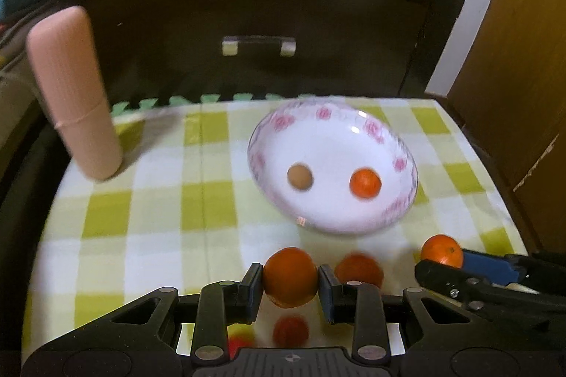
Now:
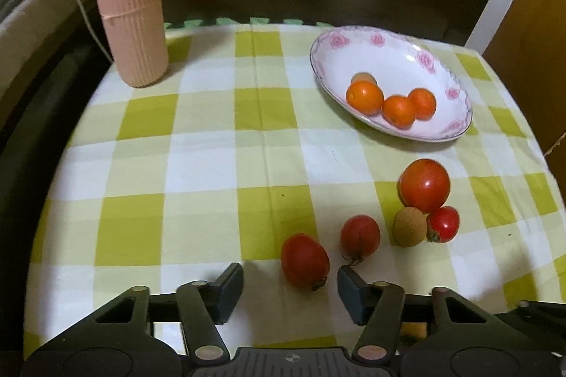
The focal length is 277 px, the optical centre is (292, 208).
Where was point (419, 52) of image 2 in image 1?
[367, 120]
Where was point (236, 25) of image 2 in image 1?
[186, 106]
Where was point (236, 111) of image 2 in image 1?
[182, 210]
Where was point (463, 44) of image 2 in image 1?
[421, 93]
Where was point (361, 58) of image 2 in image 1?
[304, 138]
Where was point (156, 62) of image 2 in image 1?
[110, 158]
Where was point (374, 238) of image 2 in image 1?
[302, 335]
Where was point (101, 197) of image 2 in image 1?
[73, 292]
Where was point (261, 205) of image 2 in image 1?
hidden
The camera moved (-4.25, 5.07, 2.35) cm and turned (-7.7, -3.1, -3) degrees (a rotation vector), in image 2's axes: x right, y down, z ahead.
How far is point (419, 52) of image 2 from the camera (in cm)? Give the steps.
Same point in image 1: (367, 120)
Lens distortion: too large to triangulate
Estimated depth ≈ 28.4 cm
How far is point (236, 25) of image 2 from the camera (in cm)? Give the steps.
Same point in image 1: (186, 106)
Lens distortion: too large to triangulate
Estimated depth ≈ 30.3 cm
